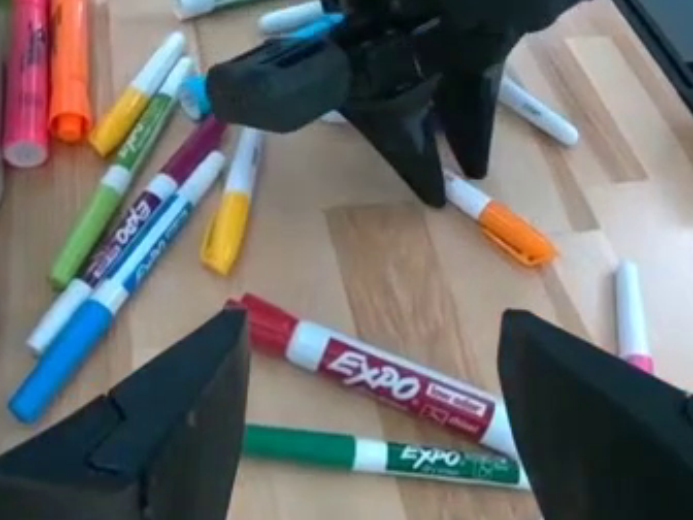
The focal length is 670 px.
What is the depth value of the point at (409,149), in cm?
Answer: It's 28.7 cm away.
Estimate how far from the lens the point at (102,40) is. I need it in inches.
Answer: It's 13.0 in away.
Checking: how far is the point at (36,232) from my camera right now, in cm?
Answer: About 26.6 cm from the camera.
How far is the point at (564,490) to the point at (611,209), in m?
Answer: Best guess: 0.273 m.
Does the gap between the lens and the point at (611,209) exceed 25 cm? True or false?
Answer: True.
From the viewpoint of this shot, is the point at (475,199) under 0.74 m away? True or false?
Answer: True.
